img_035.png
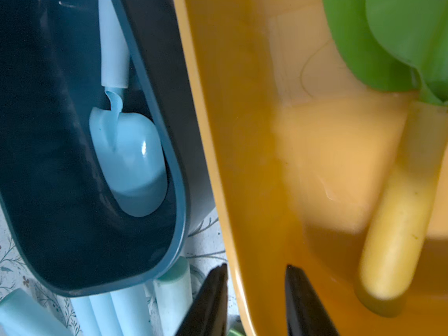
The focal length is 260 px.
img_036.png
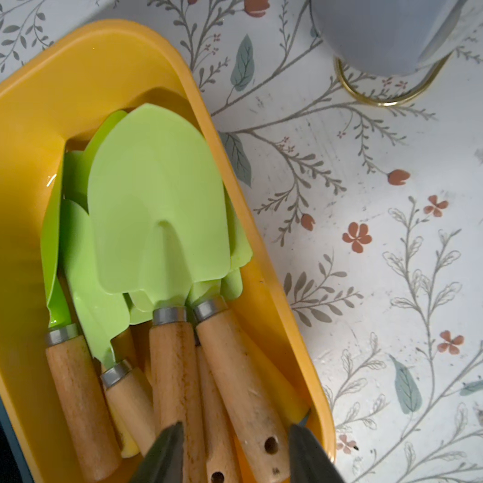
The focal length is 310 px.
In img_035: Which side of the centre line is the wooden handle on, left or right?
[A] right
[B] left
[A]
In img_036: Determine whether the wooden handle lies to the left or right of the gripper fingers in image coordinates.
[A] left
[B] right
[A]
